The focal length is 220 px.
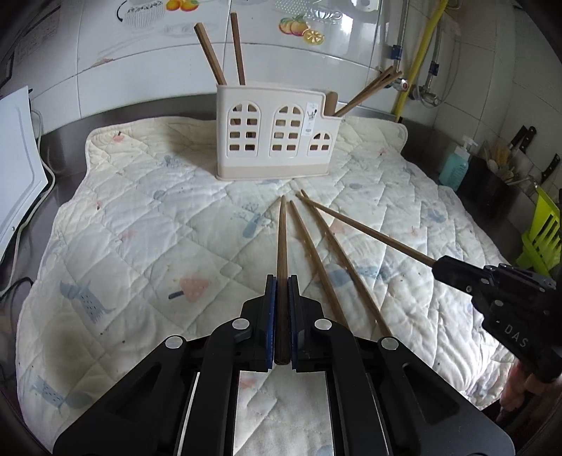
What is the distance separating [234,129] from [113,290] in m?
0.243

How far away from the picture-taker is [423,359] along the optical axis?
0.462 feet

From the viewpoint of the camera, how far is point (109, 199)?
9.69 inches

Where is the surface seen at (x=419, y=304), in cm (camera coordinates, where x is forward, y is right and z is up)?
(18.8, 14.6, -8.4)

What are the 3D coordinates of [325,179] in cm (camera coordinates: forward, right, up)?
(35.2, 7.0, 7.9)

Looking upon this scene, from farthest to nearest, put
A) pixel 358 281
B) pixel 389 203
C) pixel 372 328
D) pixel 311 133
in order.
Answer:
pixel 389 203, pixel 311 133, pixel 358 281, pixel 372 328

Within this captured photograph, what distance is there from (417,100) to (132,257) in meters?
0.736

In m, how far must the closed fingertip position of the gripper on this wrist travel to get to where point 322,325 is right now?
0.058

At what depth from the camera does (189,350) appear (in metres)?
0.062

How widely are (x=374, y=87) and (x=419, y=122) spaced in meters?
0.412

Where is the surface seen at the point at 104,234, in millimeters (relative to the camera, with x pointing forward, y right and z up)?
(199, -220, -9)

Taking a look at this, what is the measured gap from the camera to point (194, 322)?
0.503 ft

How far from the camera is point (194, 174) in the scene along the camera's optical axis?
1.041 feet

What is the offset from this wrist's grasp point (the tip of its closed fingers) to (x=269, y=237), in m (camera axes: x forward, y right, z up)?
(0.105, -0.014, 0.023)

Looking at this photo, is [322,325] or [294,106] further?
[294,106]

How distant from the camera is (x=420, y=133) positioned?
525 millimetres

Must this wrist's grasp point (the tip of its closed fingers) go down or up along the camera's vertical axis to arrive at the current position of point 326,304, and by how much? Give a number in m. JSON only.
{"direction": "down", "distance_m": 0.035}

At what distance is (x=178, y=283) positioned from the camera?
0.176 metres

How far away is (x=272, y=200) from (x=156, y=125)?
278 mm

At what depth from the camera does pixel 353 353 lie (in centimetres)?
5.8

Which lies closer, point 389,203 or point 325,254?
point 325,254

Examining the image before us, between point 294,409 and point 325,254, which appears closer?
point 294,409

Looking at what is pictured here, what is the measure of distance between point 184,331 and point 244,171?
23.7cm

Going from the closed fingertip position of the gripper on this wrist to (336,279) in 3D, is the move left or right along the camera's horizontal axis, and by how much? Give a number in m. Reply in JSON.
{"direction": "right", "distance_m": 0.053}

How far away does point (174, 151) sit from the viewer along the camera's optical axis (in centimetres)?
36.2

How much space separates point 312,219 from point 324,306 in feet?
0.386

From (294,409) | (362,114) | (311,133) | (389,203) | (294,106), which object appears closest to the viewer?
(294,409)
